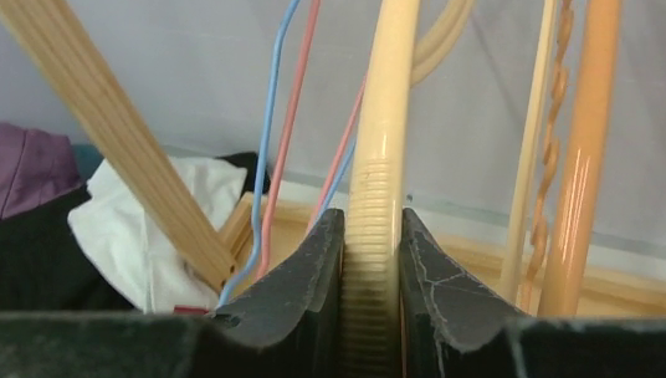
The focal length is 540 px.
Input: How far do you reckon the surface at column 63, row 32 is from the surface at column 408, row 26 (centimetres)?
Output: 38.9
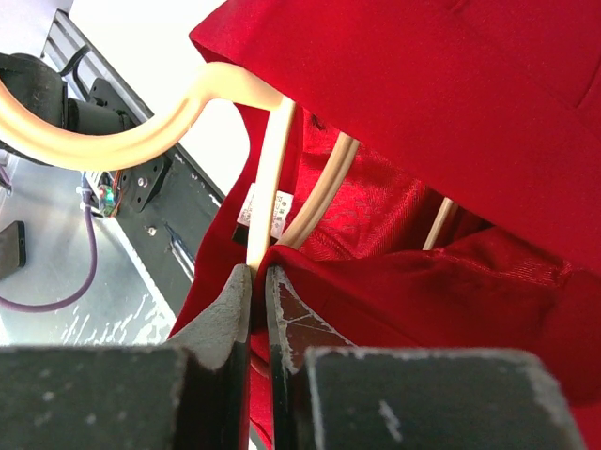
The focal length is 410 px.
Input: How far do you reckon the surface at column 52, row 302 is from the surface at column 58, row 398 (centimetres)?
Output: 60.5
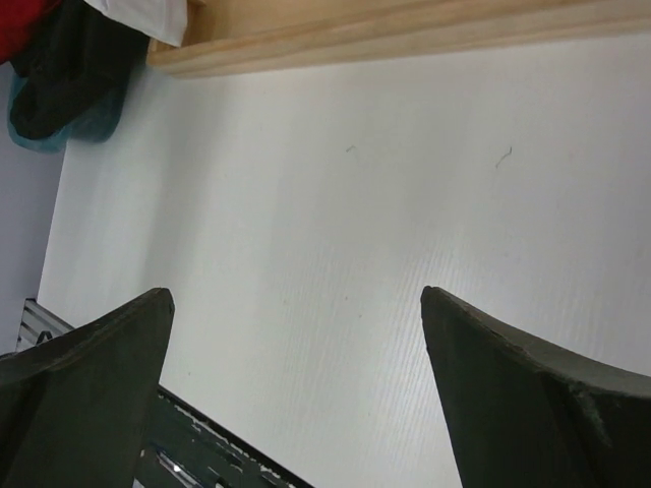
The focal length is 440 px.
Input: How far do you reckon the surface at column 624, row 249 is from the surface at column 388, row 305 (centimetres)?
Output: 16.8
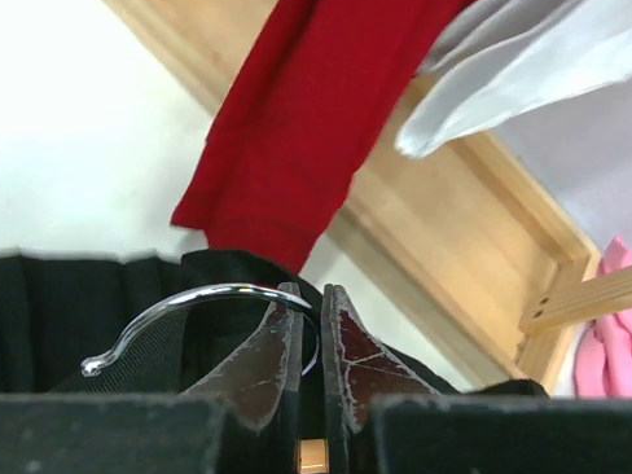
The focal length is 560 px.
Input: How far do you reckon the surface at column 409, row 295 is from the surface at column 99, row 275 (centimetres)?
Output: 27.6
